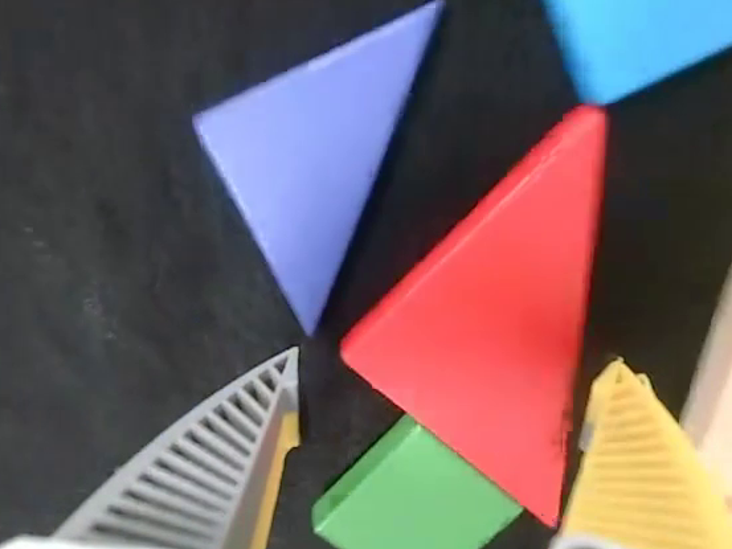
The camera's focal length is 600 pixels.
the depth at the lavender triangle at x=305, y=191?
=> From where the picture was taken, the lavender triangle at x=305, y=191 is about 11.3 centimeters away.
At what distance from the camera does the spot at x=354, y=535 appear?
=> The range from the camera to the spot at x=354, y=535 is 13.8 centimeters.
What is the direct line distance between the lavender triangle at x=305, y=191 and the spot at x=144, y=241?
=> The distance from the lavender triangle at x=305, y=191 to the spot at x=144, y=241 is 3.6 centimeters.
